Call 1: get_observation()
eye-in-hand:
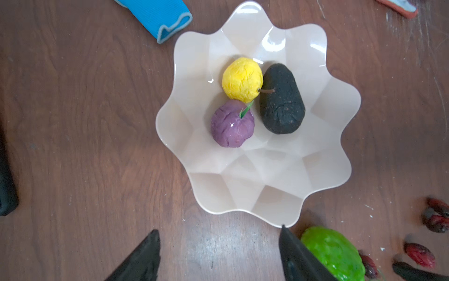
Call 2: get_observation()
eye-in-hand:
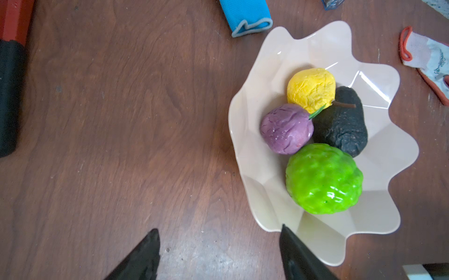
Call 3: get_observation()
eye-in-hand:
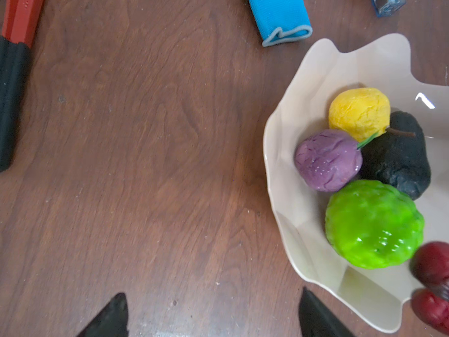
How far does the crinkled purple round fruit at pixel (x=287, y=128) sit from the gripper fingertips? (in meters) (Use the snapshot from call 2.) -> ~0.130 meters.
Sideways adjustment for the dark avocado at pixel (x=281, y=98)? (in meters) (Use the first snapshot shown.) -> Right by 0.080 meters.
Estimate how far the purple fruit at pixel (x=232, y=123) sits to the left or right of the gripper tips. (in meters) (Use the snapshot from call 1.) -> Right by 0.016 meters.
